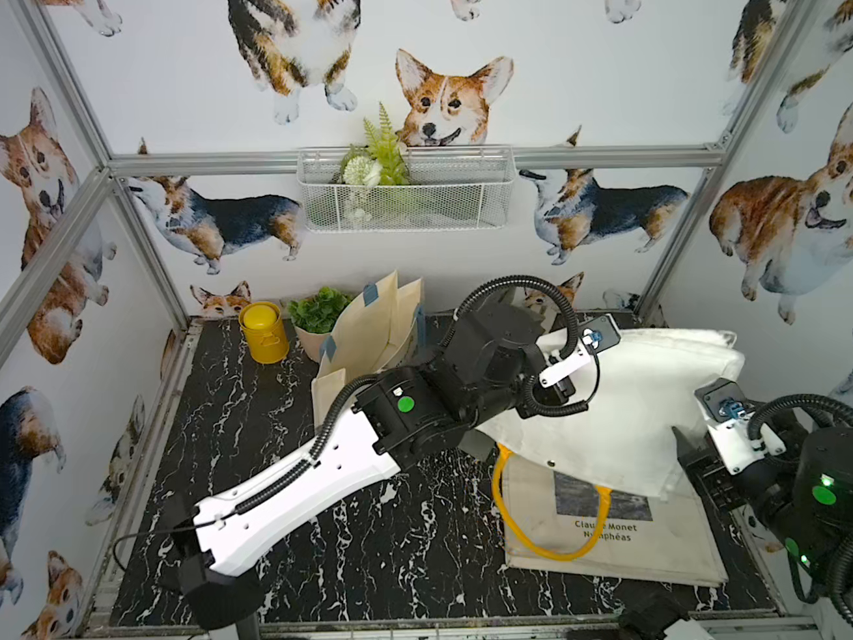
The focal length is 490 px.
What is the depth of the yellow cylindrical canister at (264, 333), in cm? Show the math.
Actual size ≈ 15.0 cm
Opposite edges: (257, 302), (271, 364)
Size in pixels = sqrt((271 - 257)^2 + (364 - 302)^2) = 64 px
Distance = focal length * actual size / size in pixels = 490 * 15.0 / 64 = 114.8 cm
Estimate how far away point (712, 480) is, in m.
0.484
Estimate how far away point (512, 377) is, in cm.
43.8
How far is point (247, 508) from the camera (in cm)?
41.9
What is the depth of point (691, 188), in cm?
102.8
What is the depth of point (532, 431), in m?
0.706
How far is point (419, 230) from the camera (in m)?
0.937
